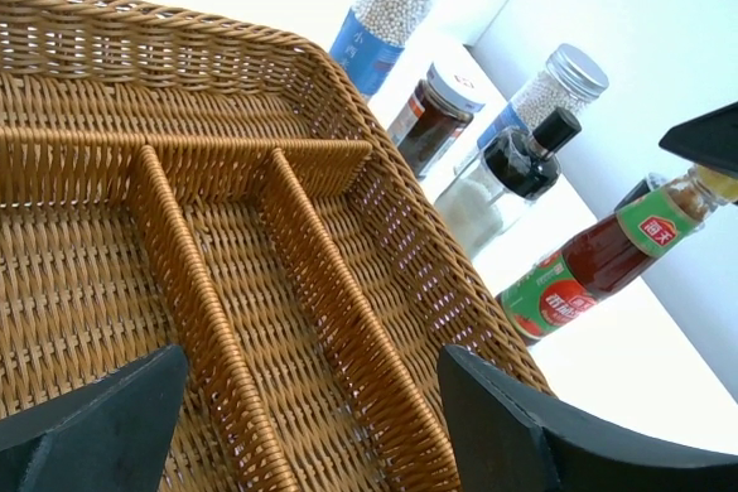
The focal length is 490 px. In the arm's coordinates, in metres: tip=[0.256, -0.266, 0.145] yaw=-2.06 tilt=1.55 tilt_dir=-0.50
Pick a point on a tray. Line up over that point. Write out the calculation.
Tray: pixel (155, 175)
Where the gripper would land: (199, 478)
Error right in the picture ≈ -0.060 m
Error up in the picture ≈ 0.132 m
Picture right, in the arm's axes = (cos(yaw), sin(yaw)) = (cos(-2.06), sin(-2.06)) = (-0.470, -0.883)
Picture up, in the arm's axes = (-sin(yaw), cos(yaw)) = (0.883, -0.470)
Move = error right · picture right + error up · picture up = -0.060 · (-0.470, -0.883) + 0.132 · (0.883, -0.470) = (0.145, -0.009) m
Goal = tip + move = (0.256, -0.266) + (0.145, -0.009) = (0.401, -0.275) m
Length of the move = √(0.145² + (-0.009)²) = 0.145 m
Lined up before moving (within 0.02 m)? 0.145 ≥ 0.02, so no
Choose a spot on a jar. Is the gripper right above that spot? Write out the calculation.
Jar: pixel (442, 106)
Where the gripper would land: (199, 478)
Error right in the picture ≈ 0.138 m
Error up in the picture ≈ 0.313 m
Picture right, in the arm's axes = (cos(yaw), sin(yaw)) = (cos(-2.06), sin(-2.06)) = (-0.470, -0.883)
Picture up, in the arm's axes = (-sin(yaw), cos(yaw)) = (0.883, -0.470)
Move = error right · picture right + error up · picture up = 0.138 · (-0.470, -0.883) + 0.313 · (0.883, -0.470) = (0.212, -0.269) m
Goal = tip + move = (0.256, -0.266) + (0.212, -0.269) = (0.468, -0.535) m
Length of the move = √(0.212² + (-0.269)²) = 0.342 m
Lined up (within 0.02 m)? 0.342 ≥ 0.02, so no
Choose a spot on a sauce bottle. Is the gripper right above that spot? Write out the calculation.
Sauce bottle: pixel (613, 251)
Where the gripper would land: (199, 478)
Error right in the picture ≈ 0.237 m
Error up in the picture ≈ 0.159 m
Picture right, in the arm's axes = (cos(yaw), sin(yaw)) = (cos(-2.06), sin(-2.06)) = (-0.470, -0.883)
Picture up, in the arm's axes = (-sin(yaw), cos(yaw)) = (0.883, -0.470)
Move = error right · picture right + error up · picture up = 0.237 · (-0.470, -0.883) + 0.159 · (0.883, -0.470) = (0.029, -0.284) m
Goal = tip + move = (0.256, -0.266) + (0.029, -0.284) = (0.285, -0.550) m
Length of the move = √(0.029² + (-0.284)²) = 0.285 m
Lined up (within 0.02 m)? 0.285 ≥ 0.02, so no
